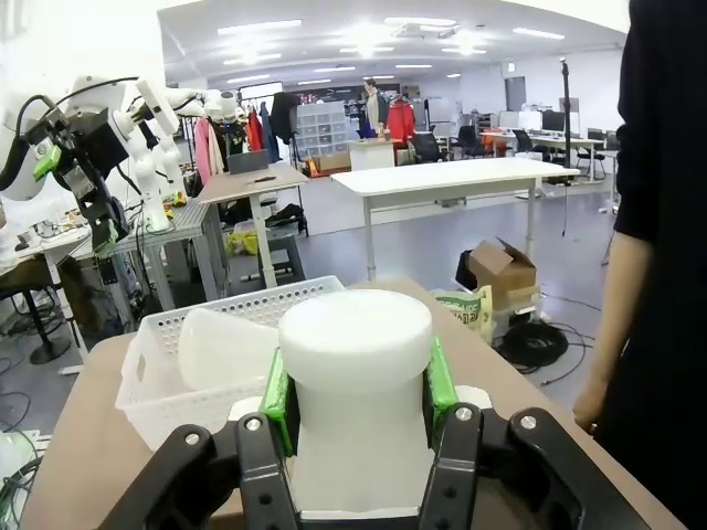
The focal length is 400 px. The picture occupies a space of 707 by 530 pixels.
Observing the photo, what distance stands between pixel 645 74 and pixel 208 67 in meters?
6.056

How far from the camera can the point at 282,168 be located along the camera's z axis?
102.81 inches

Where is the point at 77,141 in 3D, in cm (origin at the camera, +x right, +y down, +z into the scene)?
(-27.1, -13.1, 31.1)

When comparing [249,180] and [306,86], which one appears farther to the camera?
[306,86]

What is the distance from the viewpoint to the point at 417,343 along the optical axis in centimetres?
12.1

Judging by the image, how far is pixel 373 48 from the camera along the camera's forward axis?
203.14 inches

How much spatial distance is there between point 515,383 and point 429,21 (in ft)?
17.563

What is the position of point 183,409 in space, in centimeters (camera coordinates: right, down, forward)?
(-16.7, 13.1, 35.4)

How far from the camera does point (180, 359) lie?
0.422 m

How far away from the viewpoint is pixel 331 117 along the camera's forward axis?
5829 millimetres

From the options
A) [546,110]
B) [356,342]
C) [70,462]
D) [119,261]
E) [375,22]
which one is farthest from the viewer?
[546,110]

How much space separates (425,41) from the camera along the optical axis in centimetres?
509.5

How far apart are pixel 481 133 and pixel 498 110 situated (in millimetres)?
504

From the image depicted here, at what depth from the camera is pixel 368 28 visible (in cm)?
461.8

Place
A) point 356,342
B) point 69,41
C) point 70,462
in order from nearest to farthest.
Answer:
point 356,342 → point 70,462 → point 69,41

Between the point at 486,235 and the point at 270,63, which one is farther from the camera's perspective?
the point at 270,63

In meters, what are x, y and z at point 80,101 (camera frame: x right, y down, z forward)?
(-0.307, -0.196, 0.344)

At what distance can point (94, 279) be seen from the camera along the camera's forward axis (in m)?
2.382

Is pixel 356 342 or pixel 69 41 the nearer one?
pixel 356 342

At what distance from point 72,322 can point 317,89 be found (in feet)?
16.682

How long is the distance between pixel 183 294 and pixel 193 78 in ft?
14.703

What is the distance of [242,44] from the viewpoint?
184.55 inches

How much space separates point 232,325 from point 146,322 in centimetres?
14.9
